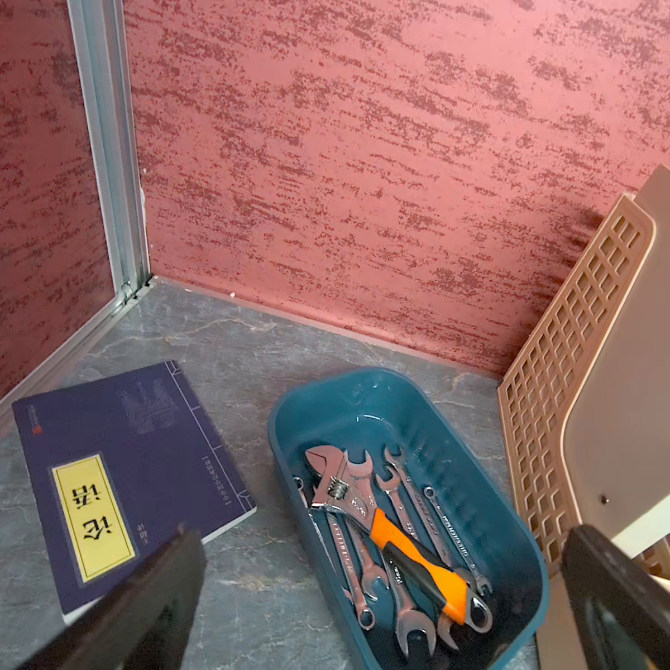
Operator: How far in front of the end effector tip, along its axis, is the slim silver open-end wrench at <333, 524>, in centimeters? Leave out the unit.
Robot: 16.4
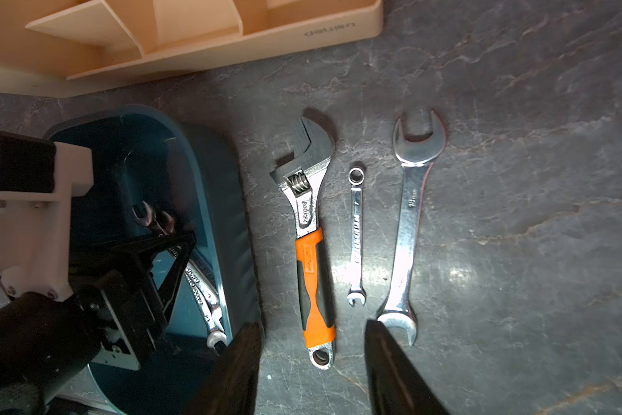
Operator: How far in front of the end effector tip, along its axis, is the adjustable wrench at <296, 177>, in centimeters? Leave out the unit.
Robot: 12.7
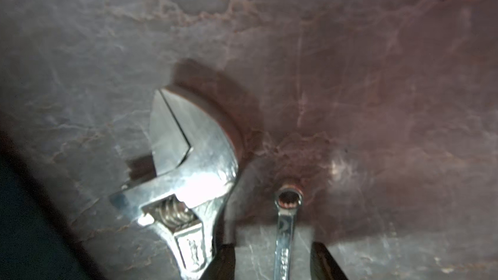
Operator: How far in front of the end effector tip, along its axis, is the slim wrench at <287, 195>, in centimeters? Leave out the unit.
Robot: 0.8
